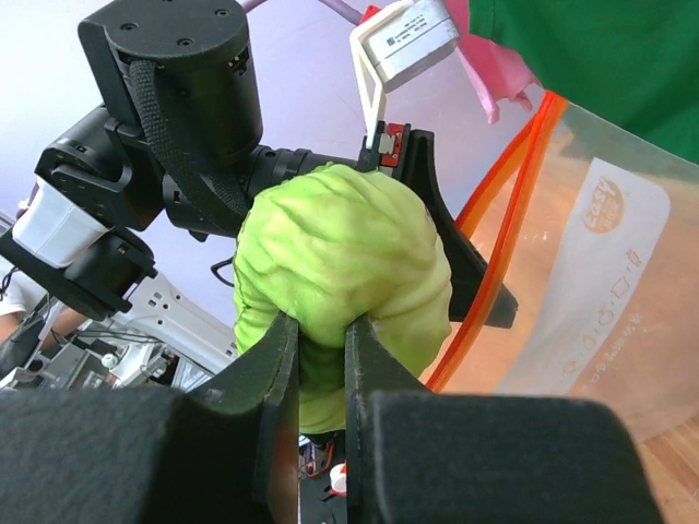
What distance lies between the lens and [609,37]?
0.415 m

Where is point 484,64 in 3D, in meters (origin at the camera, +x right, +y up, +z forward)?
(0.149, 0.210, 0.457)

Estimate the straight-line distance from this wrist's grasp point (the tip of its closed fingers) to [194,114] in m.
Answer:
0.104

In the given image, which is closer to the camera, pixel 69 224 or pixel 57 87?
pixel 69 224

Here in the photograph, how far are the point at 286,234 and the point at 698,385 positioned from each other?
400 millimetres

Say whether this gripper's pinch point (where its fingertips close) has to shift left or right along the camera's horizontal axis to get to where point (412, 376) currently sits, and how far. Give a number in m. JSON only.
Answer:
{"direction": "right", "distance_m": 0.019}

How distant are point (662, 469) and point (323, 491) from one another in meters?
0.379

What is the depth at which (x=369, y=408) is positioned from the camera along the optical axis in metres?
0.040

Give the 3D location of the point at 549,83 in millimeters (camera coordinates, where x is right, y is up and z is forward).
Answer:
(221, 191, 457)

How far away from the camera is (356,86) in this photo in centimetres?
69.4

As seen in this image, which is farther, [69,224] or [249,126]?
[69,224]

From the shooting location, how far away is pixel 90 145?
0.233 metres

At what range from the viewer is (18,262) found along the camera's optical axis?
0.398 metres

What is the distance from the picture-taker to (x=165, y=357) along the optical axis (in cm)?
135.2

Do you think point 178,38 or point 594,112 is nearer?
point 178,38

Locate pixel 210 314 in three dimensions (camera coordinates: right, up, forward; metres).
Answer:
(-0.163, -0.067, 0.507)

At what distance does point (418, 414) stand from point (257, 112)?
19.5cm

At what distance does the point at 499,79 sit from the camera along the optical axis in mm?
466

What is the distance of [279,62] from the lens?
2.171ft

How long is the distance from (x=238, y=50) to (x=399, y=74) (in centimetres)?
7.7

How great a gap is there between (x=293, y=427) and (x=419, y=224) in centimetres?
8.0

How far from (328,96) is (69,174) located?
20.62 inches

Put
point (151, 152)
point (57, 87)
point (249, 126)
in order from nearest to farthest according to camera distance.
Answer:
point (249, 126) < point (151, 152) < point (57, 87)

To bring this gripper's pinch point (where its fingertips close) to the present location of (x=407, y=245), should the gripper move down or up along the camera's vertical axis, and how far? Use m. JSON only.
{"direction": "up", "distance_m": 0.024}

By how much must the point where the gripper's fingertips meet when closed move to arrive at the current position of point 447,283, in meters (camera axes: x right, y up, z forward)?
(0.043, 0.011, 0.007)

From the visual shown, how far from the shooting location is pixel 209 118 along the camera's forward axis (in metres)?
0.182

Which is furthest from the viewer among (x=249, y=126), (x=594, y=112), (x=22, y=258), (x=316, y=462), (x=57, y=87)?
(x=57, y=87)
